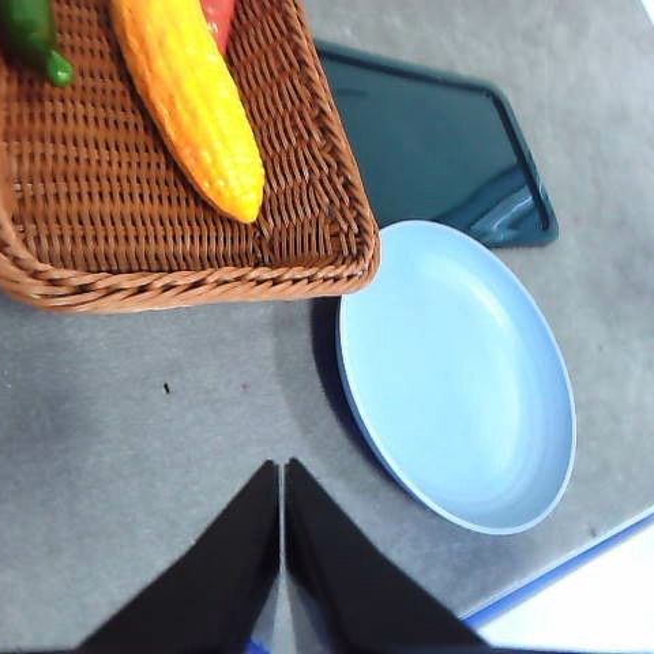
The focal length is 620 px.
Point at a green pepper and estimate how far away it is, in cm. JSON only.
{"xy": [32, 33], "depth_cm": 28.5}
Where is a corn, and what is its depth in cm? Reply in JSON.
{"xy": [188, 102], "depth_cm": 30.5}
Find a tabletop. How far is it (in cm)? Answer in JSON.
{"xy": [42, 436], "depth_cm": 26.3}
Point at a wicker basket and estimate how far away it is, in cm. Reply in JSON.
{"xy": [42, 279], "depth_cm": 21.7}
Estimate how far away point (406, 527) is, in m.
0.349
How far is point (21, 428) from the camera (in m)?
0.260
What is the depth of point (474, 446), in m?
0.401
